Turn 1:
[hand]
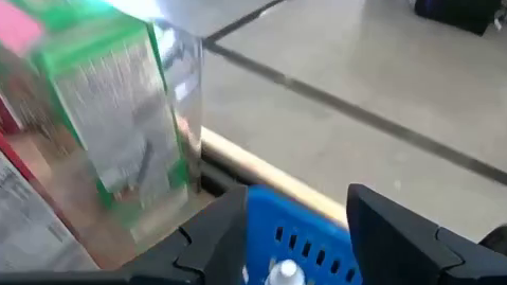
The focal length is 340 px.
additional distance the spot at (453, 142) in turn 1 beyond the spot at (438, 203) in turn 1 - 0.22 m
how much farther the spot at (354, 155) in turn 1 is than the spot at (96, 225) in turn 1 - 1.24 m
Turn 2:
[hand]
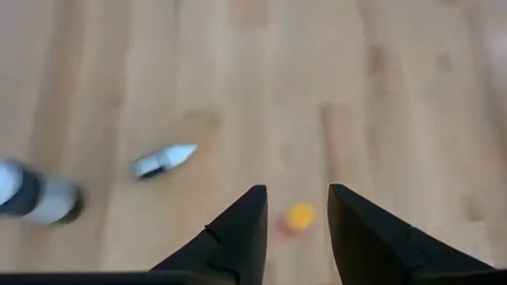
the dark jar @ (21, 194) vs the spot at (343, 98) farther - The spot at (343, 98)
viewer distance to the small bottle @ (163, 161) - 0.28 m
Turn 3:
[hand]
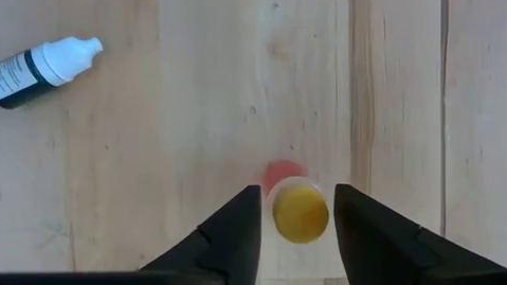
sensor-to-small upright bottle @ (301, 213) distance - 0.10 m
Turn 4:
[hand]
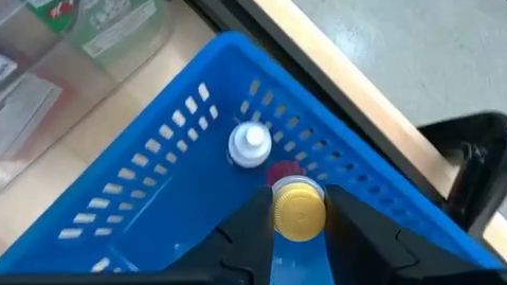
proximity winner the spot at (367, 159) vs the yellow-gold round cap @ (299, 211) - The yellow-gold round cap @ (299, 211)
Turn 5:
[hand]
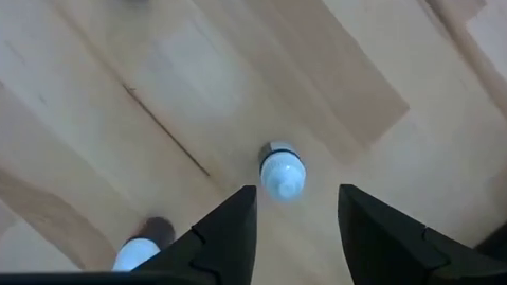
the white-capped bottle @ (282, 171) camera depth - 0.13 m
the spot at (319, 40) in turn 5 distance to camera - 0.16 m
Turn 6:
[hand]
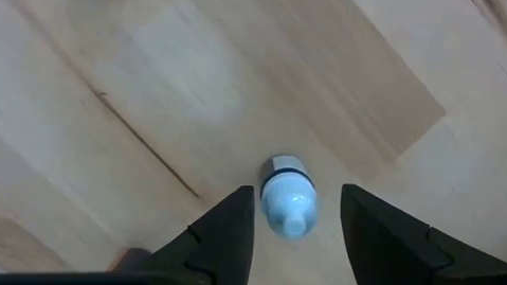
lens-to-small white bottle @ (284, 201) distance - 0.10 m
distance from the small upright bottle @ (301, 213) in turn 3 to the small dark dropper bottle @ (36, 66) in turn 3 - 0.12 m
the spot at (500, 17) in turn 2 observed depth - 0.35 m
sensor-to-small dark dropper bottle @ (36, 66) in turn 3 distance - 0.15 m
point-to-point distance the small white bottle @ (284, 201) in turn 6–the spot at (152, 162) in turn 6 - 0.06 m
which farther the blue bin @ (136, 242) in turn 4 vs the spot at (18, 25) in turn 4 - The blue bin @ (136, 242) in turn 4
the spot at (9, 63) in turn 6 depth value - 0.13 m
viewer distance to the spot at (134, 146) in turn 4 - 0.12 m
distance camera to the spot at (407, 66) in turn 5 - 0.16 m
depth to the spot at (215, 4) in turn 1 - 2.37 m
